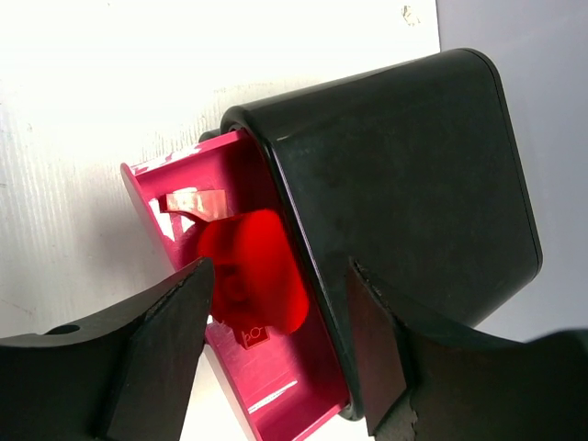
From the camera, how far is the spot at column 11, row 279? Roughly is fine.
Approx. 27 cm
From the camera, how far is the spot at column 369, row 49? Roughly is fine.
Approx. 43 cm
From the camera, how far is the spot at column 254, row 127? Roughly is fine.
Approx. 18 cm
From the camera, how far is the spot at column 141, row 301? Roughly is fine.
Approx. 10 cm
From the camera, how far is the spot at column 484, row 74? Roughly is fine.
Approx. 25 cm
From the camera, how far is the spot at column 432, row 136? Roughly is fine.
Approx. 22 cm
